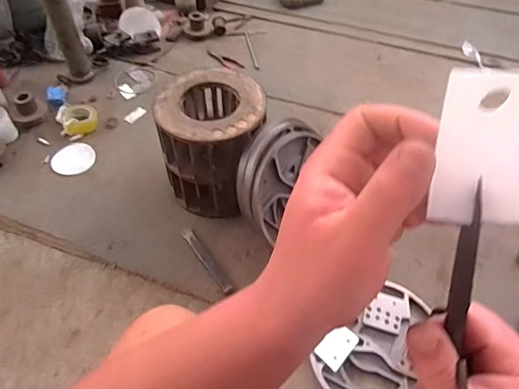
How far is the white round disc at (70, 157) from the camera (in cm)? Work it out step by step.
Opposite edges: (50, 159), (96, 159)
True size ≈ 14.9 cm
Size in pixels = 96 − 50 = 46 px
Focal length ≈ 440 px
Distance = focal length × true size ÷ size in pixels = 440 × 14.9 ÷ 46 = 142.5 cm
